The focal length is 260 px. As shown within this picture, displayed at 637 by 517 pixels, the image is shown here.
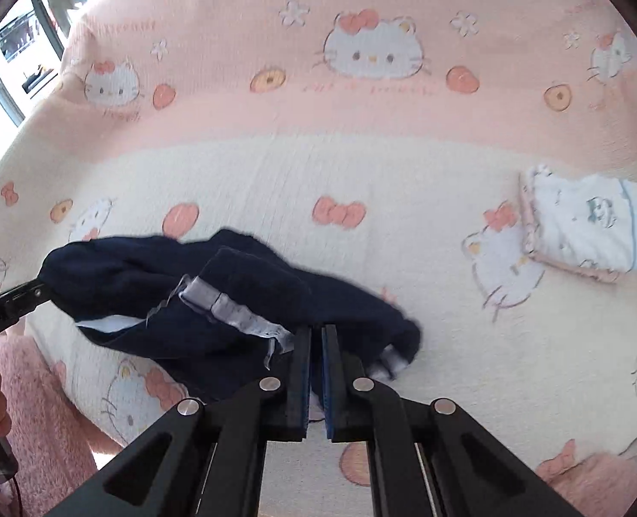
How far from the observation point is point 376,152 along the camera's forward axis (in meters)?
0.32

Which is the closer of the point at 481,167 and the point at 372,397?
the point at 372,397

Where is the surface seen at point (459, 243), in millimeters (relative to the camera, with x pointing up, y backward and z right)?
(17, -247, 147)

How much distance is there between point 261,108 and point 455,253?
1.260 feet

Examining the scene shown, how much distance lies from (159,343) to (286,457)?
0.14 m

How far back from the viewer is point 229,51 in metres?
0.36

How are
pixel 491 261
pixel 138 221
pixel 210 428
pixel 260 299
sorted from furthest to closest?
pixel 138 221 → pixel 491 261 → pixel 260 299 → pixel 210 428

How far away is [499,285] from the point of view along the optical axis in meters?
0.22

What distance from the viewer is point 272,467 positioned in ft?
0.57

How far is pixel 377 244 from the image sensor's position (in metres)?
0.26

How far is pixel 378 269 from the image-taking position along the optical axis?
0.811ft

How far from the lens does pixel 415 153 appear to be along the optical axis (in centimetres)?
31.3

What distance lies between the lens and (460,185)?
0.28 metres

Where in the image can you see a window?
(19, 50)

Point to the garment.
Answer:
(152, 282)

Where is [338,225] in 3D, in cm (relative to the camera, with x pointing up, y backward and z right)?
(3.4, -27.7, 2.1)

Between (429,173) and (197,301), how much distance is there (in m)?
0.29

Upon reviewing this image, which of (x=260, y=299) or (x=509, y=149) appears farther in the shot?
(x=509, y=149)

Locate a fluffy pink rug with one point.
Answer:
(49,415)

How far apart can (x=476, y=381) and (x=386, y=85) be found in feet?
1.47
